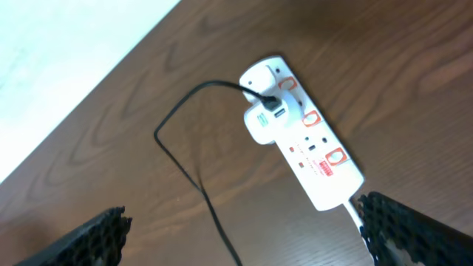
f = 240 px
| the white adapter located at (293, 126) ahead of fingertips along the tool axis | 20.2cm |
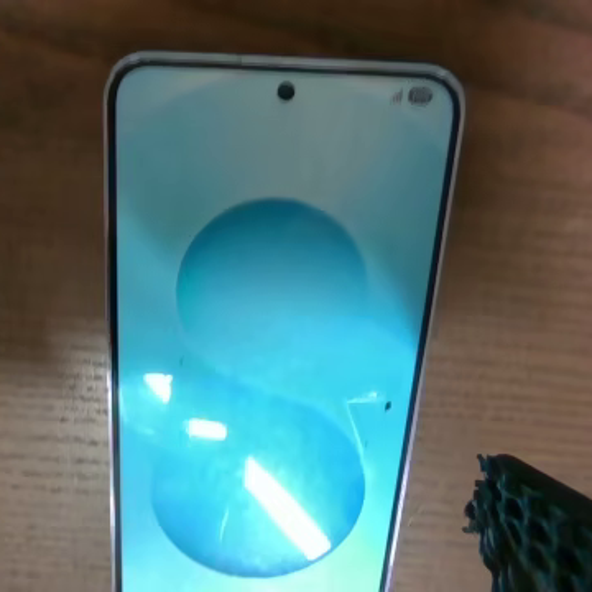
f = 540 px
| the phone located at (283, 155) ahead of fingertips along the tool axis | 3.5cm |
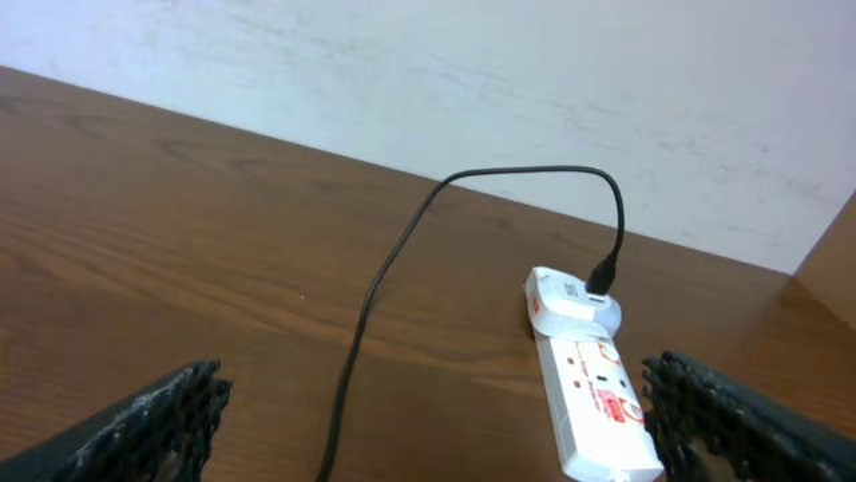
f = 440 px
| the white adapter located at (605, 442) ahead of fingertips along the tool axis | 12.0cm |
